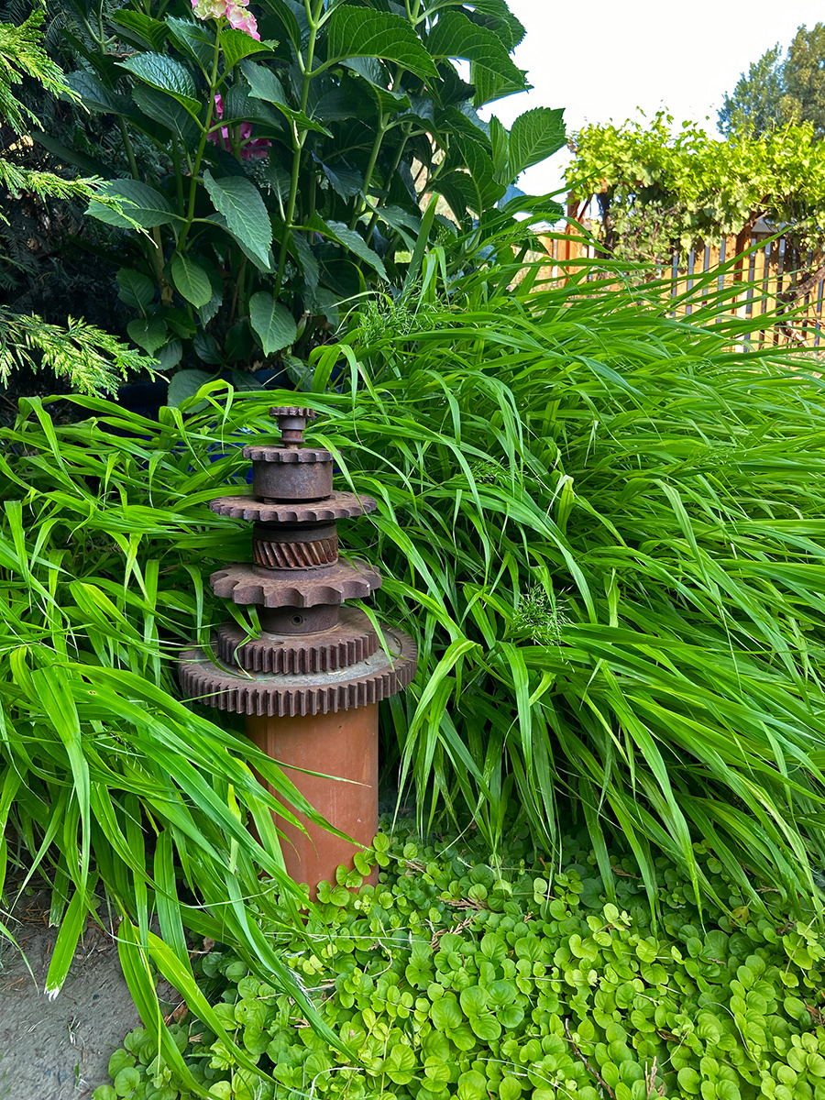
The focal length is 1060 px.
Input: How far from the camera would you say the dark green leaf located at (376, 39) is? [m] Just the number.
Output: 1.5
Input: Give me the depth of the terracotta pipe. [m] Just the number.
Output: 1.3
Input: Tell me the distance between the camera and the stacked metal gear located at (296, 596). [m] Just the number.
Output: 1.2
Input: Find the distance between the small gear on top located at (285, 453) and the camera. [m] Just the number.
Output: 1.2
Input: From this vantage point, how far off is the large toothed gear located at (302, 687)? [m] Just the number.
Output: 1.2
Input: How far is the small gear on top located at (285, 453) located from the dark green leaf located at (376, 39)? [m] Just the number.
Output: 0.7
